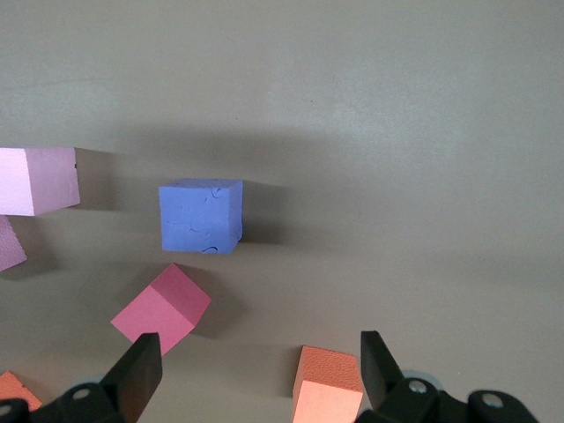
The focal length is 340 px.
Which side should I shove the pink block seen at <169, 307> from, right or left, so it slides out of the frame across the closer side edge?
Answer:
right
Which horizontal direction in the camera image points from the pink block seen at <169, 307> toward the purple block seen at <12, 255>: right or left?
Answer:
left
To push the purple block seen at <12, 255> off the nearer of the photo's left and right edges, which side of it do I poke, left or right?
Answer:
right
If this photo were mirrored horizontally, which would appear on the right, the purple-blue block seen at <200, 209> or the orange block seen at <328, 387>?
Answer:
the purple-blue block
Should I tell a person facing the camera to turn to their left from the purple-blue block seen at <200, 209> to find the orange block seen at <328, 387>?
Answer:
yes
